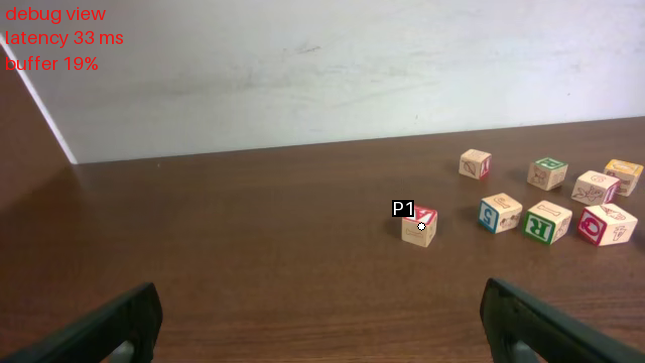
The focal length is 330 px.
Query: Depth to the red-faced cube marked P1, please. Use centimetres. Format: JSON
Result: {"estimate_cm": 34.5}
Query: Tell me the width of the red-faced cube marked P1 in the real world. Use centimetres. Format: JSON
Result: {"estimate_cm": 3.8}
